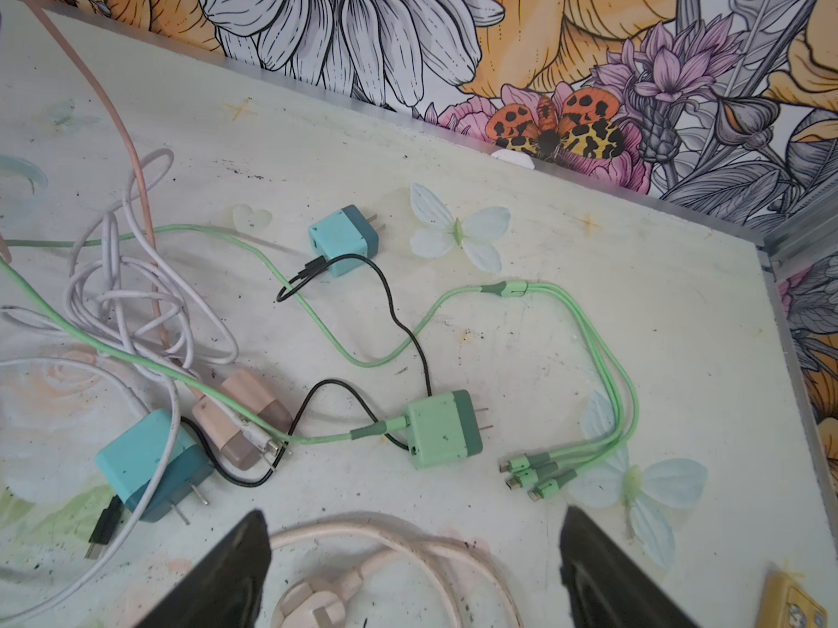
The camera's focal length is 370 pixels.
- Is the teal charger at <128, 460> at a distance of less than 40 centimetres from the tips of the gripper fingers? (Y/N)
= Y
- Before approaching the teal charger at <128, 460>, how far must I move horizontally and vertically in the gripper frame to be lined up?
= 15.7 centimetres left, then 6.9 centimetres down
